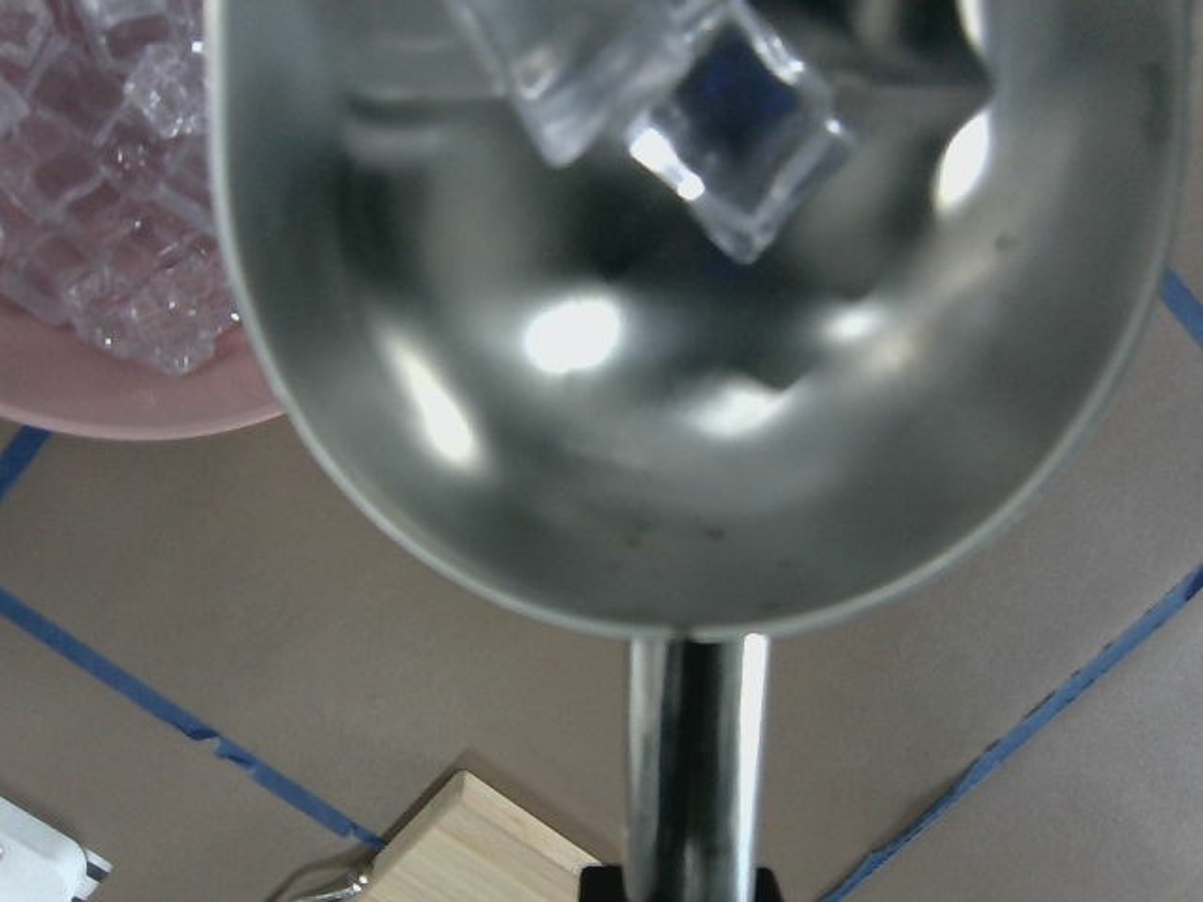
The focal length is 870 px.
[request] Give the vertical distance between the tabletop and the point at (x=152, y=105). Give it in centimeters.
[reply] about 7.0 centimetres
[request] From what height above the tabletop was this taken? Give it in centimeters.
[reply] about 32.3 centimetres
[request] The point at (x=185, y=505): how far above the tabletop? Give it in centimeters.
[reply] about 0.0 centimetres
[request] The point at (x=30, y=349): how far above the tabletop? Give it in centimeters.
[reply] about 6.9 centimetres
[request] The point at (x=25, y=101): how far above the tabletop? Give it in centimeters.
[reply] about 6.9 centimetres
